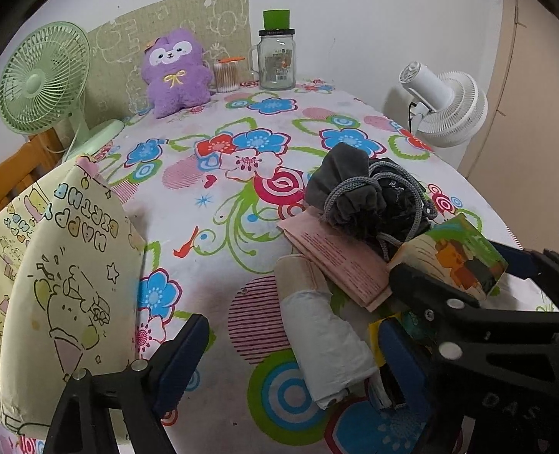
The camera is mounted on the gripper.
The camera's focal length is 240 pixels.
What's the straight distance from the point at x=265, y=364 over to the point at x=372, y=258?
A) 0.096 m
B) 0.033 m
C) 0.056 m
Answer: A) 0.096 m
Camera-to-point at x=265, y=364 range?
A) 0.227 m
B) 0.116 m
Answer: B) 0.116 m
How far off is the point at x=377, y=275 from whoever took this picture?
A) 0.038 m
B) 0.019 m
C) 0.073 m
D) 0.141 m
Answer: D) 0.141 m
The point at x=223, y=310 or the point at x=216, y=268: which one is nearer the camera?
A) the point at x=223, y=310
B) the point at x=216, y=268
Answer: A) the point at x=223, y=310
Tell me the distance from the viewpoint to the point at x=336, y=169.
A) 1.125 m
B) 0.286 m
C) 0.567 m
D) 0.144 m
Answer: D) 0.144 m
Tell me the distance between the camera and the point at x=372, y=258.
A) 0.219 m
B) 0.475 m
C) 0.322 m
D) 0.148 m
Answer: D) 0.148 m
